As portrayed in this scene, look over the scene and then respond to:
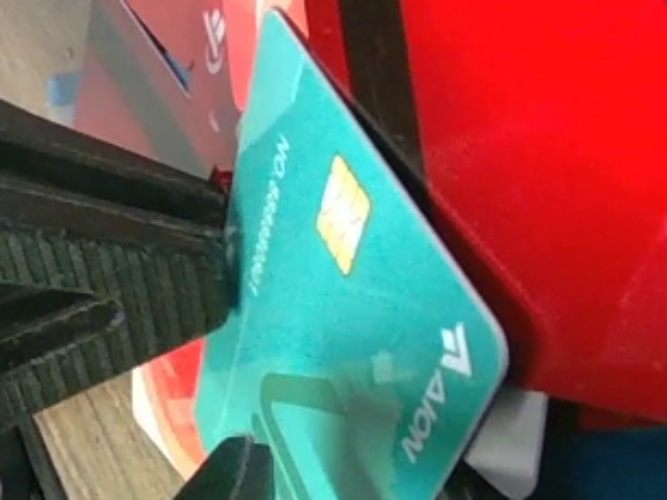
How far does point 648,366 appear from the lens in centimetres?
6.6

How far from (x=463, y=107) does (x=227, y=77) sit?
0.195 ft

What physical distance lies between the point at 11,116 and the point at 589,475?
91mm

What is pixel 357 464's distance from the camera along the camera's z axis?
10.0 cm

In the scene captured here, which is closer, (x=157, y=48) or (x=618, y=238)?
(x=618, y=238)

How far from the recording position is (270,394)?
0.386 feet

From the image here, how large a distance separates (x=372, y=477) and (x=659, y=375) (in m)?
0.041

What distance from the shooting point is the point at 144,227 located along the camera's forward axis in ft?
0.376

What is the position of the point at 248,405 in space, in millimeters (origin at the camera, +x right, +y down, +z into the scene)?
(-12, 22, 125)

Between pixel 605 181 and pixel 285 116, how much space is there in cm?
4.6

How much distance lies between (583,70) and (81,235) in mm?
69

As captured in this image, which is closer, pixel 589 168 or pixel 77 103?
pixel 589 168

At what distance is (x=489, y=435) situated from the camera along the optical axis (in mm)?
82

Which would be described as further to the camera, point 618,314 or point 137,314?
point 137,314

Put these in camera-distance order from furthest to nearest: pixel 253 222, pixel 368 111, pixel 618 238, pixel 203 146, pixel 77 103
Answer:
pixel 77 103 → pixel 203 146 → pixel 253 222 → pixel 368 111 → pixel 618 238

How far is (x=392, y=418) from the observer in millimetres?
92

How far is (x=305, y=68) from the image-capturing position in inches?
3.73

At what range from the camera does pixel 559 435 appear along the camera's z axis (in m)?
0.078

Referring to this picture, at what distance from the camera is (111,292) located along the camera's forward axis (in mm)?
116

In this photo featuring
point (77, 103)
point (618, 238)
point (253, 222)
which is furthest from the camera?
point (77, 103)

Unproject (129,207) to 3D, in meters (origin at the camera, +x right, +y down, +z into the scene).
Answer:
(-0.030, -0.006, 0.125)

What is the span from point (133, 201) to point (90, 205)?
0.50 inches

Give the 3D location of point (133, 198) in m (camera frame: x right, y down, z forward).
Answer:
(-0.029, -0.008, 0.125)
